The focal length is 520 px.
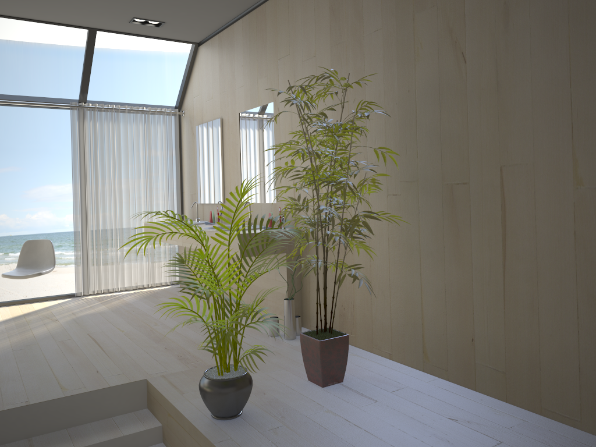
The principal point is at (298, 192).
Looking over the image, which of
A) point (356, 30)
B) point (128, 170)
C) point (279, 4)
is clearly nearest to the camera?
point (356, 30)

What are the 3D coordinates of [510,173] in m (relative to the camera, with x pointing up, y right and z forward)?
(0.09, 1.03, 2.50)

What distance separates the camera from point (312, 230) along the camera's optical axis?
2823mm

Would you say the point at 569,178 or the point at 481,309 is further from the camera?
the point at 481,309

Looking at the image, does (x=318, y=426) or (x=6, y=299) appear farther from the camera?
(x=6, y=299)

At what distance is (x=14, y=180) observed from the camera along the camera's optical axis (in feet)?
46.9

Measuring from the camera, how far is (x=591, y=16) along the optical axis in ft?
7.09

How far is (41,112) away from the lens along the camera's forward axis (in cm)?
1463

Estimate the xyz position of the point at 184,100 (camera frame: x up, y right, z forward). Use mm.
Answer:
(1093, -1357, 6145)

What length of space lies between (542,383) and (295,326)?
185 cm

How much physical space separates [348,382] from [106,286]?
12.0ft

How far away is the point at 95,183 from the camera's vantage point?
565 centimetres

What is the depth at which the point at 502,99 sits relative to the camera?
252cm

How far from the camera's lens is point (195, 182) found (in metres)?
5.91

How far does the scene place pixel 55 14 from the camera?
4708mm

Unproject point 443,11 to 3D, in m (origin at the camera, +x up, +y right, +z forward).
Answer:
(0.99, 0.80, 2.82)

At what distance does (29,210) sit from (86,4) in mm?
11689

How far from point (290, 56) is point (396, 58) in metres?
1.23

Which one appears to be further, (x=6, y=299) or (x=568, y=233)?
(x=6, y=299)

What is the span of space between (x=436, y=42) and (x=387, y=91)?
0.45 meters

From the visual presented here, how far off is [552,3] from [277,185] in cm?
256

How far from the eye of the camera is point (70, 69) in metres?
15.0

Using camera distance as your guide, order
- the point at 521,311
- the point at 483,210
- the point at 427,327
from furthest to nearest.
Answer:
1. the point at 427,327
2. the point at 483,210
3. the point at 521,311
